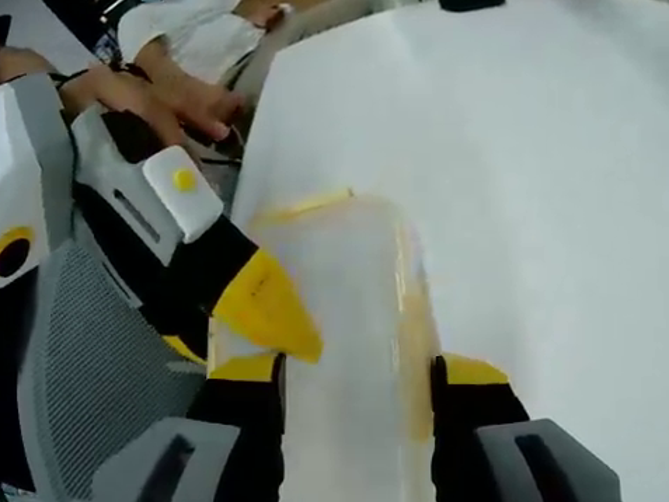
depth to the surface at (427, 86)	247 millimetres.
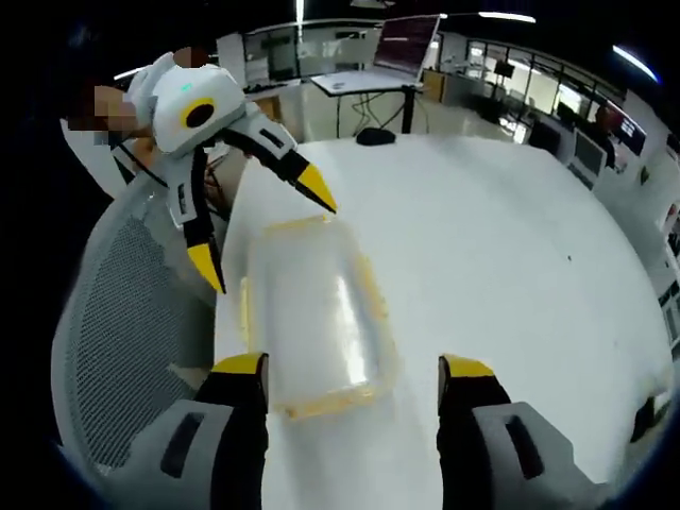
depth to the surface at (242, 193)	395 millimetres.
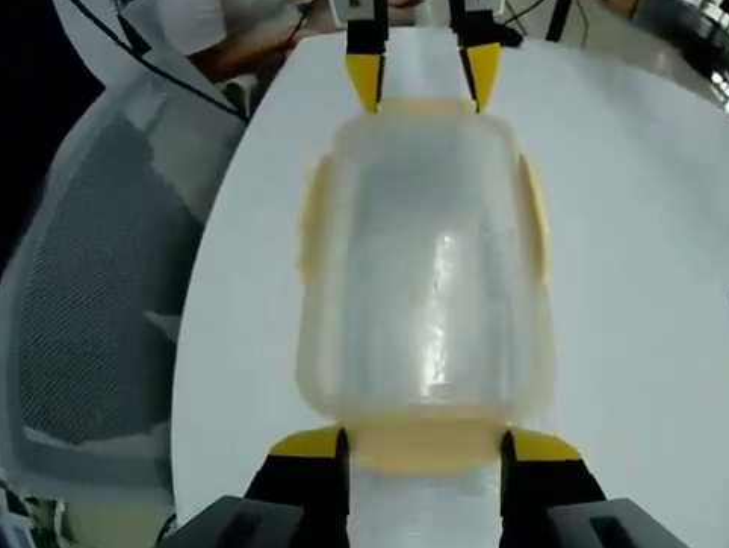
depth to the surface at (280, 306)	248 millimetres.
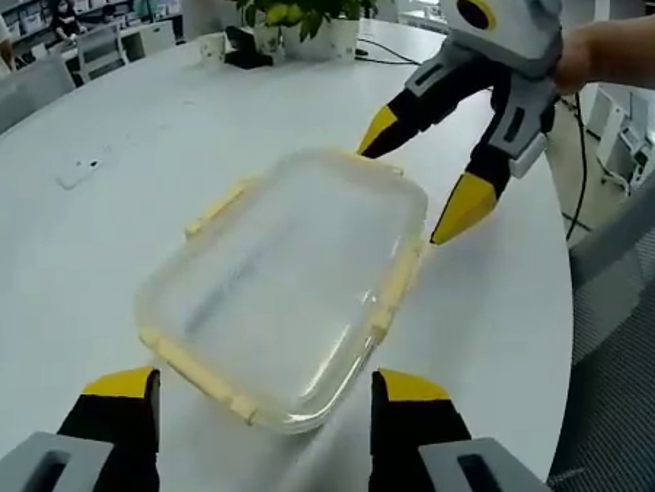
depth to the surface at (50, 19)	2274 millimetres.
